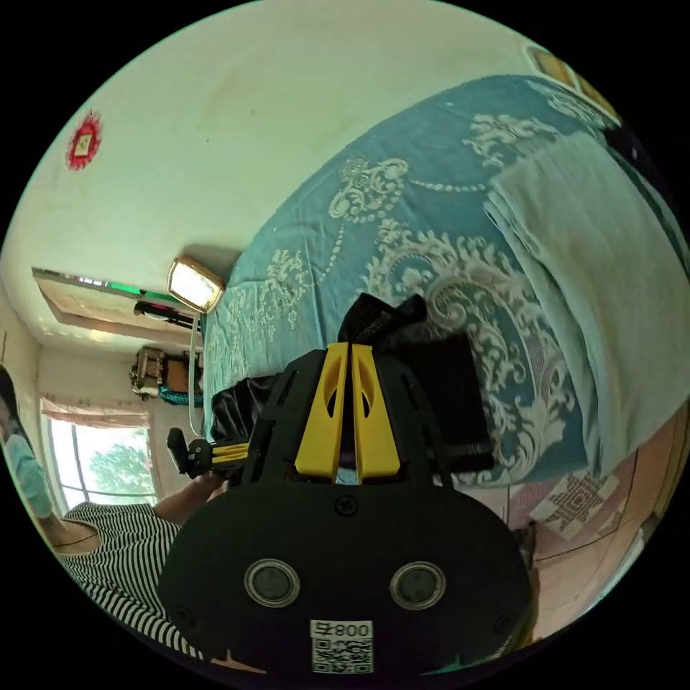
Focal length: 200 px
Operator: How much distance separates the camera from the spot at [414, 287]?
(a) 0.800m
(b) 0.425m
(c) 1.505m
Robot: (b) 0.425m
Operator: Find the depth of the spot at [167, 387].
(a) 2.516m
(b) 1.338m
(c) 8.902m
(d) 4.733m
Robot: (a) 2.516m
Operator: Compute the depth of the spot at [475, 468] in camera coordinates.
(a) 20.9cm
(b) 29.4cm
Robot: (b) 29.4cm
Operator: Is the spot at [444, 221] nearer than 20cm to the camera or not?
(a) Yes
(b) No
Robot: (b) No
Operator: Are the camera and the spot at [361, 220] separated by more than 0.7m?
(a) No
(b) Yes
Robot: (a) No
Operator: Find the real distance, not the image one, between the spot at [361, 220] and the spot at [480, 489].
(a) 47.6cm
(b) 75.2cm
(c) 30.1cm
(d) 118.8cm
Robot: (b) 75.2cm
